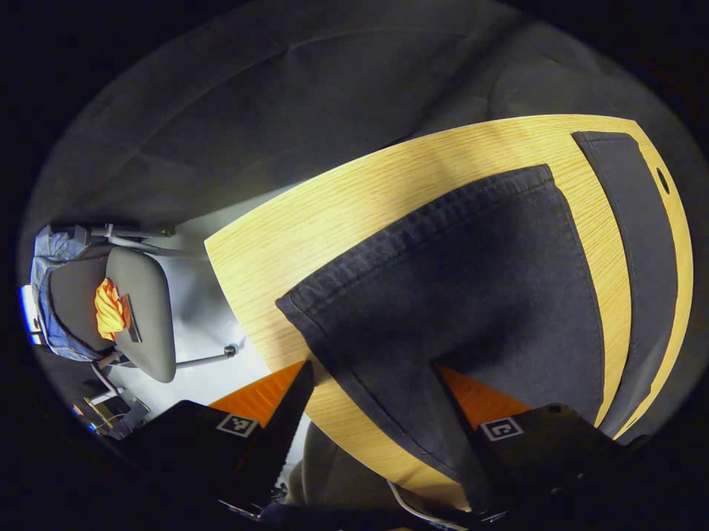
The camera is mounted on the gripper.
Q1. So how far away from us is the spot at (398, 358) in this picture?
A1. 0.130 meters

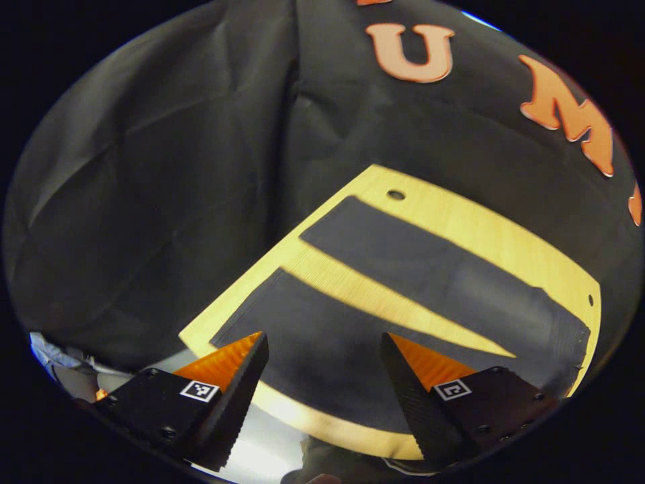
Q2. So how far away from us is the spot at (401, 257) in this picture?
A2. 0.418 meters

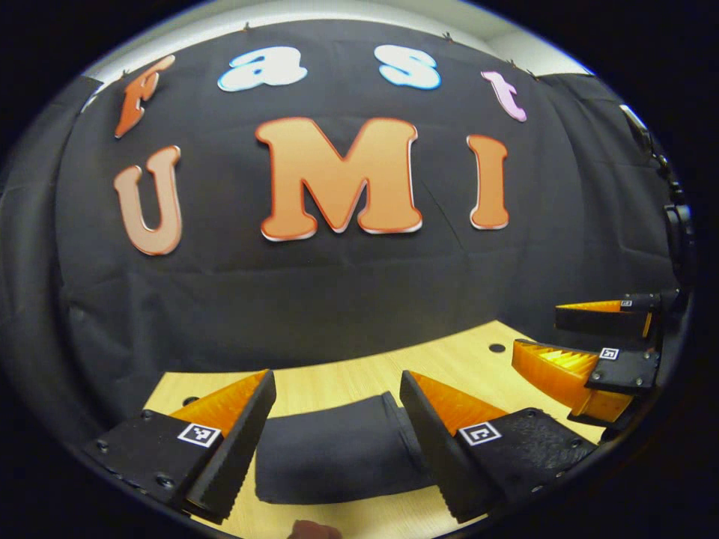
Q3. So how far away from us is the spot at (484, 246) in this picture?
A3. 0.629 meters

